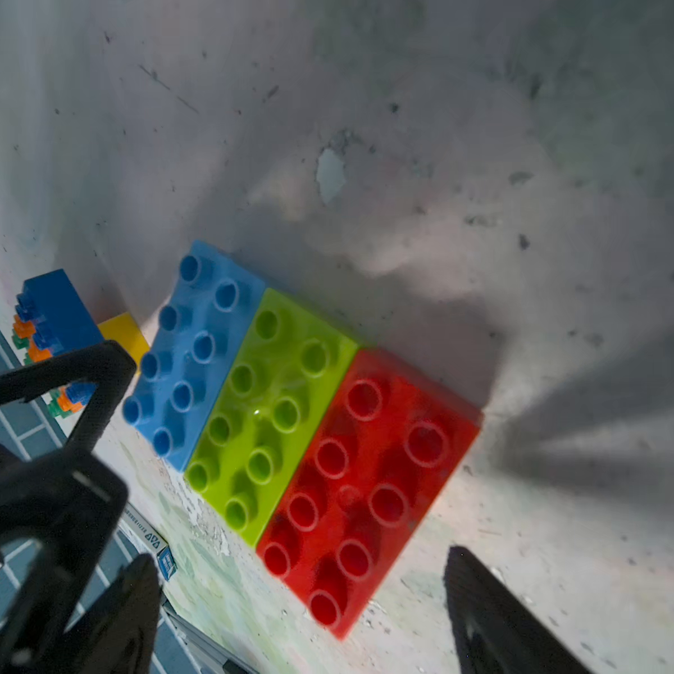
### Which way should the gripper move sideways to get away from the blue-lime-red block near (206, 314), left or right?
right

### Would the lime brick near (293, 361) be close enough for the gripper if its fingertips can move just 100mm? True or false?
true

